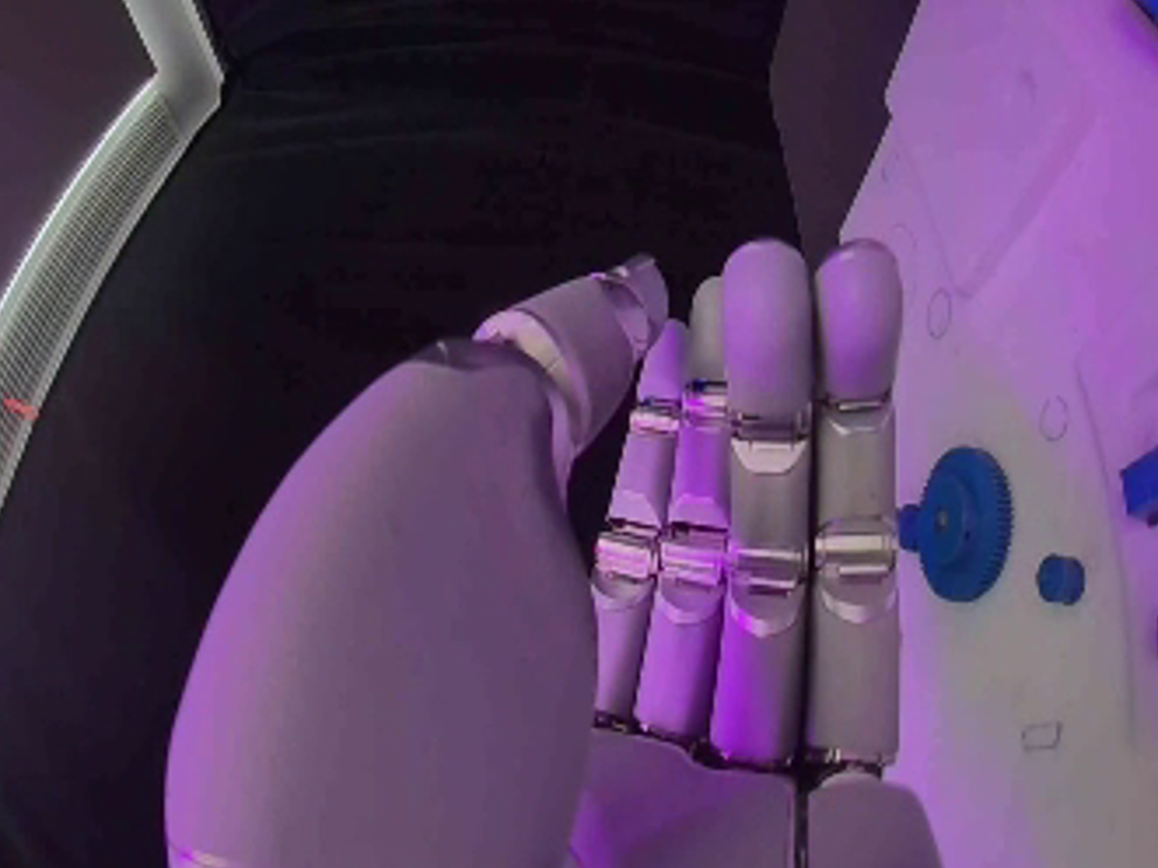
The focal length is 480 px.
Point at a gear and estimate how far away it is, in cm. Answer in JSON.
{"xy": [963, 526], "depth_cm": 16.2}
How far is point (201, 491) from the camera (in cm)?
78.0
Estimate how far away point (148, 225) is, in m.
1.06
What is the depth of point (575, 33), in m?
0.98
